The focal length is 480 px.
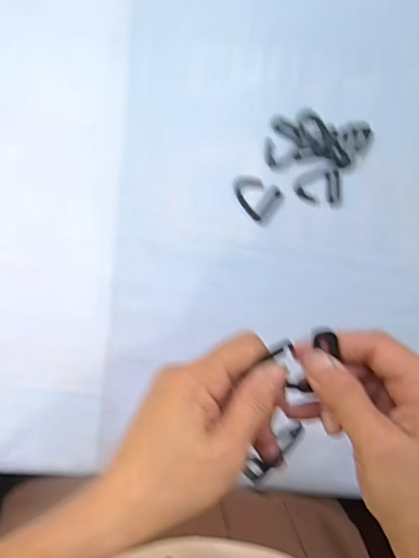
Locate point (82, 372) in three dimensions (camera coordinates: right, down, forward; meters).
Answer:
(-0.126, 0.094, 0.460)

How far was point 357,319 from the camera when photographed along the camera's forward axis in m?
0.498

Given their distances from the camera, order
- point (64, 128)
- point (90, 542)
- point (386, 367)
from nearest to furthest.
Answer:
1. point (90, 542)
2. point (386, 367)
3. point (64, 128)

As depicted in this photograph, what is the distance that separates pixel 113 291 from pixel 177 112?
0.582 ft

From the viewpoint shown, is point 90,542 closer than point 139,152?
Yes

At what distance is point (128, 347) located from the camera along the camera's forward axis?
0.459 meters

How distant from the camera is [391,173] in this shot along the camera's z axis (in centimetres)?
49.2

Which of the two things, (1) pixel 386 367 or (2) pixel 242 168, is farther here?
(2) pixel 242 168

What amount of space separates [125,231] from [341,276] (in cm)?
21.6

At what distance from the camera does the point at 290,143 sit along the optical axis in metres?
0.480

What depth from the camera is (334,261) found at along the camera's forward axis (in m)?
0.492

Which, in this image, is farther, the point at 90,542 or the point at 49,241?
the point at 49,241

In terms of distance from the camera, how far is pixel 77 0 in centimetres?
46.2

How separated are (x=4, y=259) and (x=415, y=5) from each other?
17.55 inches

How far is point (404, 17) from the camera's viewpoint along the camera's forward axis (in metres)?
0.493

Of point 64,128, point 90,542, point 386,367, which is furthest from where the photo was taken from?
point 64,128

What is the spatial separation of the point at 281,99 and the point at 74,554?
0.418 metres

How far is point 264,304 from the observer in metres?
0.483

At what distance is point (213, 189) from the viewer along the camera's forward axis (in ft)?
1.551

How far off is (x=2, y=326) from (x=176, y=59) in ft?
0.994

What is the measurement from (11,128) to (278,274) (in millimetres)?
292

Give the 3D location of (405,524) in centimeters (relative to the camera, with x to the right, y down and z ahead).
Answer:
(8.7, 11.1, 21.9)

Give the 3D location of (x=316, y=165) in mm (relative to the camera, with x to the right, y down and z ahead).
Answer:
(97, -104, 484)
